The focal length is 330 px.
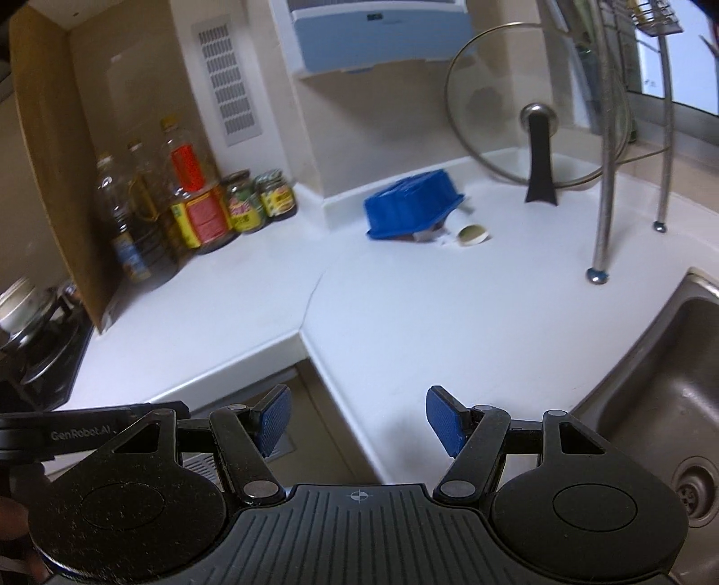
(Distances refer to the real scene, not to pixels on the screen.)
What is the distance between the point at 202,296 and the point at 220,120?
0.385 metres

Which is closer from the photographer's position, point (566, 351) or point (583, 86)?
point (566, 351)

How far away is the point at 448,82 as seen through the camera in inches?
19.61

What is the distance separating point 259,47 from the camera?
1.582ft

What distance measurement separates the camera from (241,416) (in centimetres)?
9.8

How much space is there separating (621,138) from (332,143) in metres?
0.520

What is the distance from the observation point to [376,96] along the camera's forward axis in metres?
0.471

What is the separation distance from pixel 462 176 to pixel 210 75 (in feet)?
1.827

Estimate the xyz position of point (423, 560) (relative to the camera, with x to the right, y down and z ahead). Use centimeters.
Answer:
(1.0, 3.7, 4.0)

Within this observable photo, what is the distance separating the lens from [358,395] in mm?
279

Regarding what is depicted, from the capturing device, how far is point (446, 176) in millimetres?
470

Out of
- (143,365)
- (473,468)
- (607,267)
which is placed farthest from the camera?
(143,365)

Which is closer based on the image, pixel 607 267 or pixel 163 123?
pixel 607 267

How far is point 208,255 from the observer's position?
62.3 cm

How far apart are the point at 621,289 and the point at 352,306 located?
0.319 m

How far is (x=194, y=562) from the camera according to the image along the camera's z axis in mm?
36

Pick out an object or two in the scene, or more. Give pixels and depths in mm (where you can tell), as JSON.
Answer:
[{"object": "white counter", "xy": [405, 306], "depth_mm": 361}, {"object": "cardboard panel", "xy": [54, 189]}, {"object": "glass lid", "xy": [530, 113]}, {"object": "stove", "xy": [36, 342]}, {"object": "overturned blue plastic tray", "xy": [411, 208], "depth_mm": 431}, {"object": "metal rack leg", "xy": [605, 189], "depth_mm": 258}]

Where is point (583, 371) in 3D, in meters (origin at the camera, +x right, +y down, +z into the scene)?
(0.193, 0.052, 0.237)
